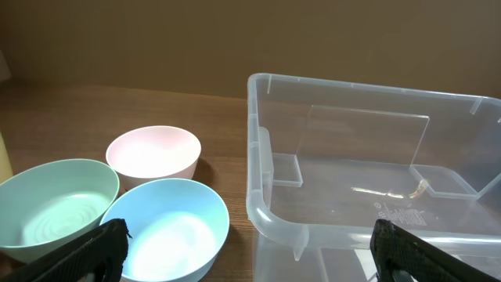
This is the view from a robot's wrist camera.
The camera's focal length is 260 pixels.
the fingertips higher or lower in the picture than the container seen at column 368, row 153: Lower
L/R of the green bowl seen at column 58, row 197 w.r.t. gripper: Left
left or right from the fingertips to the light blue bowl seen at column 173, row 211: Left
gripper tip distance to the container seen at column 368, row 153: 387 mm
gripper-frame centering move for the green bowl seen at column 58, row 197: Left 229 mm, down 118 mm
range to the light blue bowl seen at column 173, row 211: 298 mm
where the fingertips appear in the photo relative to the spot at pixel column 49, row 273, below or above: Above
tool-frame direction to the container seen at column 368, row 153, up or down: Down
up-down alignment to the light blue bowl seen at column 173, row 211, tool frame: Down 132 mm
